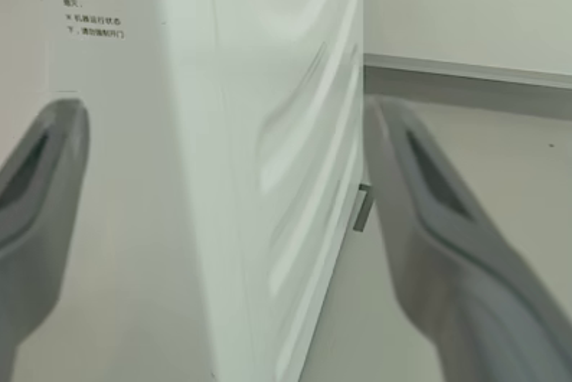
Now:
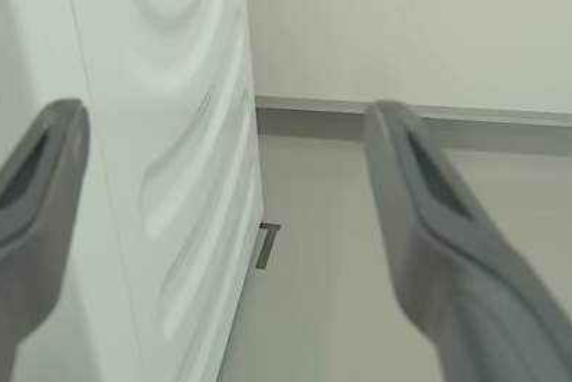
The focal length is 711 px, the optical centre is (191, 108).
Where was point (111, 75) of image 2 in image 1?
[237, 17]
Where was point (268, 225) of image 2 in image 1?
[366, 187]
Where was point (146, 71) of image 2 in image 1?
[268, 15]
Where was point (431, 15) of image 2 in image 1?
out of view
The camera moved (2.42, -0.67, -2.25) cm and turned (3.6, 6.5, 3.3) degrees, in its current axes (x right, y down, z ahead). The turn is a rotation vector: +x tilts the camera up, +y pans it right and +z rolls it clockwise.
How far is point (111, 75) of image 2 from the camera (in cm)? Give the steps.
Match in image 1: (237, 17)
Lens distortion: small
Without the rotation = (237, 17) rotated by (-3.6, -6.5, -3.3) degrees = (152, 62)
Parallax in x = 152 - 111 = 41 px
Pixels from centre = 152 - 191 = -39 px
Depth = (focal length · move right - pixels from centre · move ahead) / parallax = (711 · 2.42 - (-39) · (-2.25)) / 41 = (1720.62 - 87.75) / 41 = 1632.87 / 41 = 39.8 cm
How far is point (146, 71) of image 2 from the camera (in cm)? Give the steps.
Match in image 1: (268, 15)
Lens distortion: small
Without the rotation = (268, 15) rotated by (-3.6, -6.5, -3.3) degrees = (183, 59)
Parallax in x = 183 - 146 = 37 px
Pixels from centre = 183 - 191 = -8 px
Depth = (focal length · move right - pixels from centre · move ahead) / parallax = (711 · 2.42 - (-8) · (-2.25)) / 37 = (1720.62 - 18) / 37 = 1702.62 / 37 = 46.0 cm
